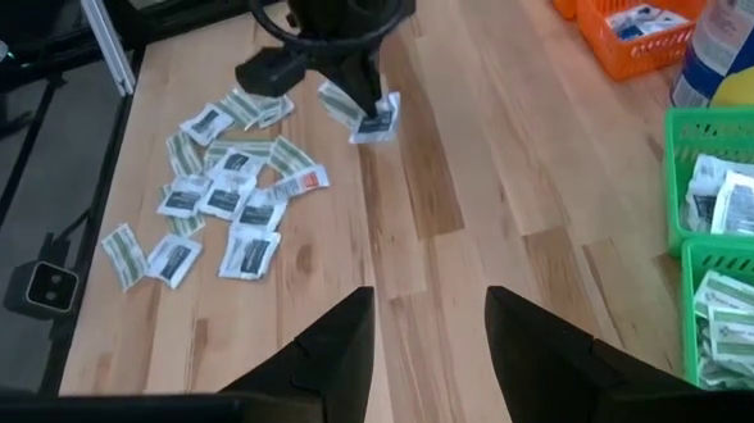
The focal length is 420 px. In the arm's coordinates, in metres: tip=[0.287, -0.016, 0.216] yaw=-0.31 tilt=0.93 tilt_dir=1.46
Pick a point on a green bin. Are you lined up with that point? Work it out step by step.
Green bin: at (749, 135)
Spot straight below the gripper: (490, 414)
Error right in the image ≈ 0.219 m
Error up in the image ≈ 0.188 m
Image right, in the arm's axes = (cos(yaw), sin(yaw)) = (cos(-0.31), sin(-0.31)) = (0.952, -0.305)
Image up, in the arm's axes = (-sin(yaw), cos(yaw)) = (0.305, 0.952)
Move = error right * image right + error up * image up = 0.219 * (0.952, -0.305) + 0.188 * (0.305, 0.952) = (0.266, 0.112) m
Goal = tip + move = (0.287, -0.016) + (0.266, 0.112) = (0.553, 0.096) m
Distance to move = sqrt(0.266^2 + 0.112^2) = 0.289 m
Lined up (within 0.02 m)? 0.289 >= 0.02, so no
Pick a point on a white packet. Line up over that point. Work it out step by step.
White packet: at (176, 251)
Spot straight below the gripper: (490, 414)
Error right in the image ≈ -0.304 m
Error up in the image ≈ 0.161 m
Image right, in the arm's axes = (cos(yaw), sin(yaw)) = (cos(-0.31), sin(-0.31)) = (0.952, -0.305)
Image up, in the arm's axes = (-sin(yaw), cos(yaw)) = (0.305, 0.952)
Move = error right * image right + error up * image up = -0.304 * (0.952, -0.305) + 0.161 * (0.305, 0.952) = (-0.240, 0.246) m
Goal = tip + move = (0.287, -0.016) + (-0.240, 0.246) = (0.047, 0.230) m
Distance to move = sqrt((-0.240)^2 + 0.246^2) = 0.344 m
Lined up already (within 0.02 m)? 0.344 >= 0.02, so no
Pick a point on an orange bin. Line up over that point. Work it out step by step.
Orange bin: at (635, 57)
Spot straight below the gripper: (490, 414)
Error right in the image ≈ 0.169 m
Error up in the image ≈ 0.300 m
Image right, in the arm's axes = (cos(yaw), sin(yaw)) = (cos(-0.31), sin(-0.31)) = (0.952, -0.305)
Image up, in the arm's axes = (-sin(yaw), cos(yaw)) = (0.305, 0.952)
Move = error right * image right + error up * image up = 0.169 * (0.952, -0.305) + 0.300 * (0.305, 0.952) = (0.252, 0.234) m
Goal = tip + move = (0.287, -0.016) + (0.252, 0.234) = (0.539, 0.218) m
Distance to move = sqrt(0.252^2 + 0.234^2) = 0.344 m
Lined up already (within 0.02 m)? 0.344 >= 0.02, so no
